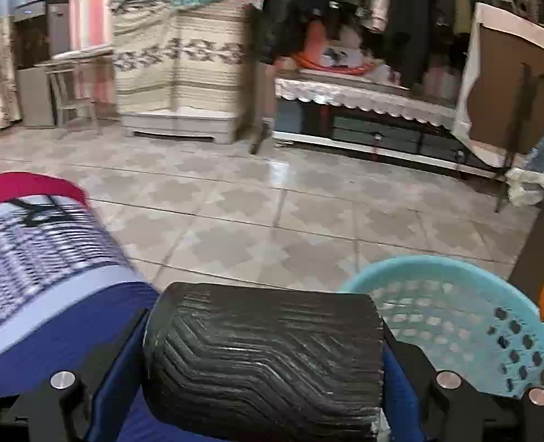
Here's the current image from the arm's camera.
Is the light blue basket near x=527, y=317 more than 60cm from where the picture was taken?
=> no
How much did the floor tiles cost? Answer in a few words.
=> Can't tell from the photo.
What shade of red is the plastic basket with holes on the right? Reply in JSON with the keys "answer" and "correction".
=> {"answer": null, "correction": "The basket is not red; it is light blue-green."}
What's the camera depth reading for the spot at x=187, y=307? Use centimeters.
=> Depth: 9.5cm.
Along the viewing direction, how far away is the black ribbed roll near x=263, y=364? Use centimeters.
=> The camera is 8.3cm from the black ribbed roll near x=263, y=364.
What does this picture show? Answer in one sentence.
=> It shows a room with a tiled floor, with a dark ridged object, blue fabric and a light blue-green plastic basket with holes in the foreground, and furniture and hanging clothes or fabrics in the background.
